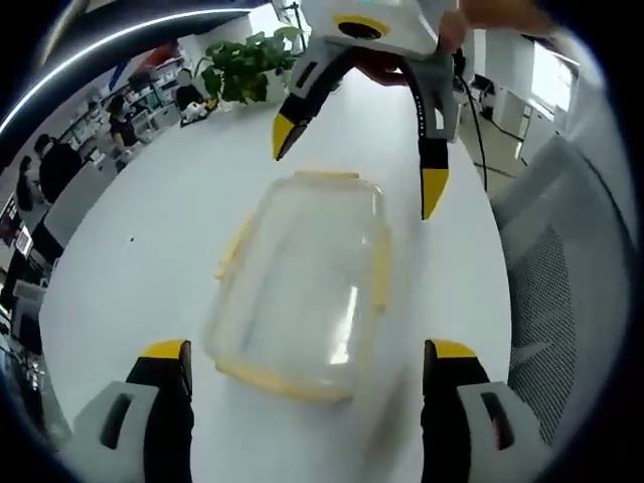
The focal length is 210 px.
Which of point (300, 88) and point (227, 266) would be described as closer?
point (300, 88)

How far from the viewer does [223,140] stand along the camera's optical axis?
47.5 cm

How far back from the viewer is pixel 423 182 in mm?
146

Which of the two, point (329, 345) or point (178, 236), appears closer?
point (329, 345)

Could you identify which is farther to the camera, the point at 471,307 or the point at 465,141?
the point at 465,141

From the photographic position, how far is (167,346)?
75 mm

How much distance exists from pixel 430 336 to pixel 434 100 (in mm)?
193

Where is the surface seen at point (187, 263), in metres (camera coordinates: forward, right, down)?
(0.249, -0.175, 0.026)

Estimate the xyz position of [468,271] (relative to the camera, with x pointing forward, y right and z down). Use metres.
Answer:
(0.189, 0.164, 0.030)

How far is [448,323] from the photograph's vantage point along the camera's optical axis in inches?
6.44

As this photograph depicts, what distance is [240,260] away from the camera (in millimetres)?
233

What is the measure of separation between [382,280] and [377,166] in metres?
0.19

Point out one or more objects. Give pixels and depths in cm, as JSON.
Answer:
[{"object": "yellow latches", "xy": [380, 270], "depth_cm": 20.4}, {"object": "white tabletop", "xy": [151, 231], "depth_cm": 30.5}]

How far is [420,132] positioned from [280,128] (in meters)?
0.12

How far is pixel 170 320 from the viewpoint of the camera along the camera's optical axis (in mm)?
201

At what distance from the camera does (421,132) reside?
0.412 ft

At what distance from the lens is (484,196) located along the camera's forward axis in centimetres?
24.8

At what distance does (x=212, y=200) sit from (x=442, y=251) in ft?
1.11
